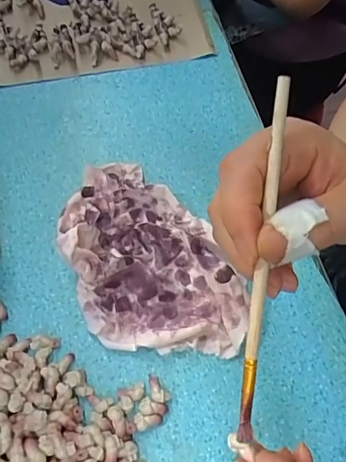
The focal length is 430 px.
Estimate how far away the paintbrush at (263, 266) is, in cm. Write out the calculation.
Edges: (282, 74), (243, 444)
True size parallel to the image plane ~ 16.4 cm
Size in the image = sqrt((282 - 243)**2 + (444 - 74)**2) = 372 px
Depth = focal length * true size / size in the image = 430 * 16.4 / 372 = 19.0 cm
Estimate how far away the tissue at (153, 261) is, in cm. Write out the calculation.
Edges: (136, 163), (136, 351)
True size parallel to the image plane ~ 14.4 cm
Size in the image = 351 - 163 = 188 px
Depth = focal length * true size / size in the image = 430 * 14.4 / 188 = 32.9 cm
